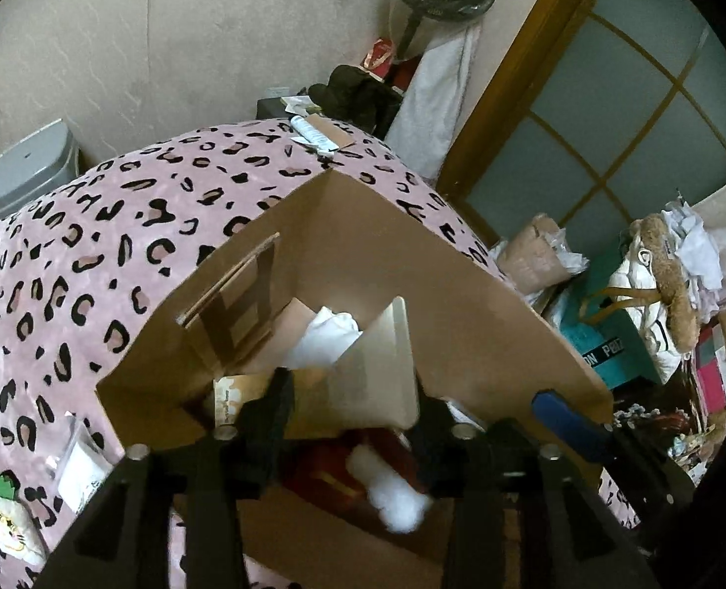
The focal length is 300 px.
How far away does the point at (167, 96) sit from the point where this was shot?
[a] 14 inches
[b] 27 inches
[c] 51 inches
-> b
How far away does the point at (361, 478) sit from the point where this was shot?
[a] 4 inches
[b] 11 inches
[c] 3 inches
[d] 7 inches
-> d
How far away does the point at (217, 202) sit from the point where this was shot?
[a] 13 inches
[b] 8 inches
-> a
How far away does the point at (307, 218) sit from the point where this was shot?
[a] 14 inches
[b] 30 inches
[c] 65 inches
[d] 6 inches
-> d
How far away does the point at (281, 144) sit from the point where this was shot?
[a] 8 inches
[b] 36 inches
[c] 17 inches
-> c
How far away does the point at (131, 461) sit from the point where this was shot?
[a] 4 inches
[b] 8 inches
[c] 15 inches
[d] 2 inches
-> d
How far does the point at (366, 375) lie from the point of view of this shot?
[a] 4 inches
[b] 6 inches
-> a
